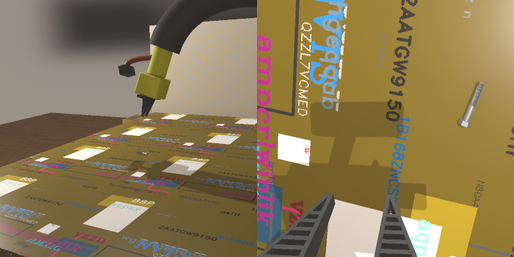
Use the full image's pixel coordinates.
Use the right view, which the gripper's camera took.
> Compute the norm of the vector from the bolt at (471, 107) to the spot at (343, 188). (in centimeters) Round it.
13
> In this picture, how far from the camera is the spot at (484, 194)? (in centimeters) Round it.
21
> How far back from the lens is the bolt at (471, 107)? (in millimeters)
193
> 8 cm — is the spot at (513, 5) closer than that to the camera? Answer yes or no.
No
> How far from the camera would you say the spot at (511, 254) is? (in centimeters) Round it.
22
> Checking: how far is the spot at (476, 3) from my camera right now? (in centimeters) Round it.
18
